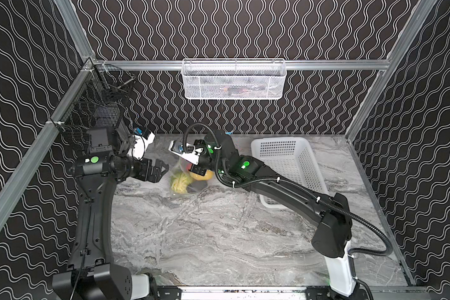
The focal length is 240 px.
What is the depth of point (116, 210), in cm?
97.5
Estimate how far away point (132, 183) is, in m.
1.04
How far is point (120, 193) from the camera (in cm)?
101.4
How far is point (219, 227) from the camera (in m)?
0.92
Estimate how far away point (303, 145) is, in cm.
107.3
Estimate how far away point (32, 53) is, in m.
0.66
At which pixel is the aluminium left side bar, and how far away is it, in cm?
(40, 142), 66.6 cm
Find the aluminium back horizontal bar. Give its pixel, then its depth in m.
(97, 64), 0.927 m
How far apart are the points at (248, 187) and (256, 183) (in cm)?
2.4
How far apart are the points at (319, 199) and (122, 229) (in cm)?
75.6
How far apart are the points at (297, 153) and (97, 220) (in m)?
0.91
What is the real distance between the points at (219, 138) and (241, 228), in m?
0.47
